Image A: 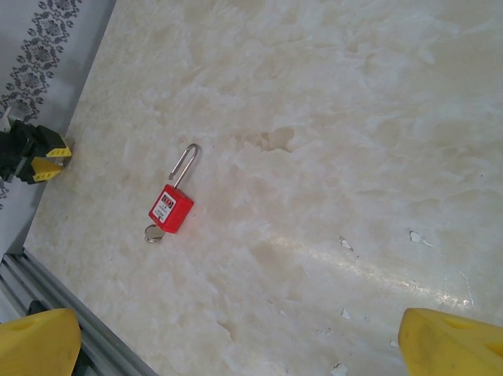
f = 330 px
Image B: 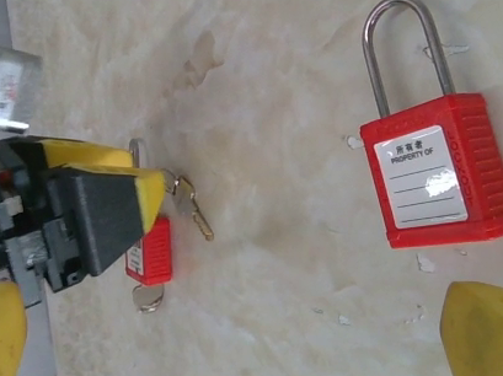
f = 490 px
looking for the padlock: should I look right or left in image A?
left
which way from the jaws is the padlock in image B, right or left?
right
